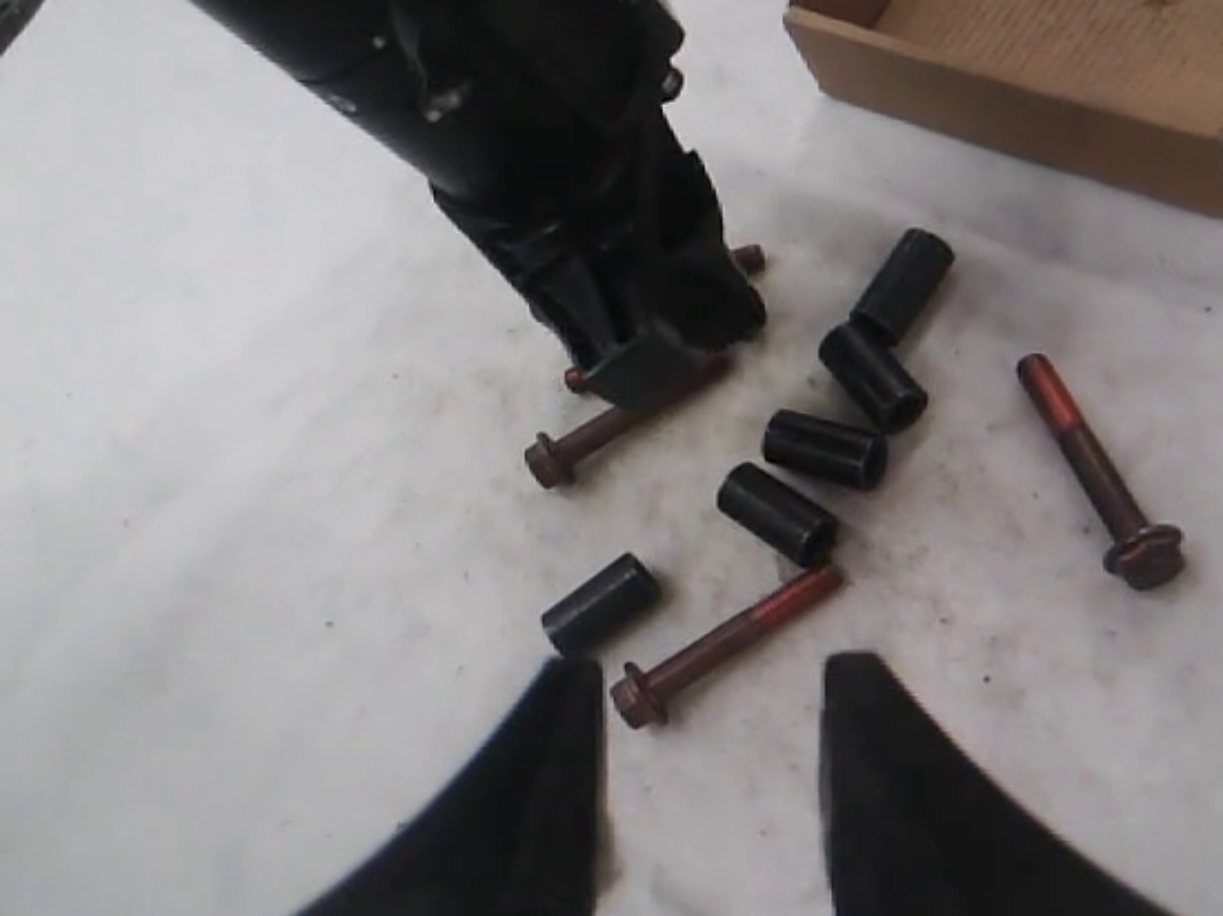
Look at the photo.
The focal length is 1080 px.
the lone sleeve major axis length	37 mm
breadth of the lone sleeve	17 mm
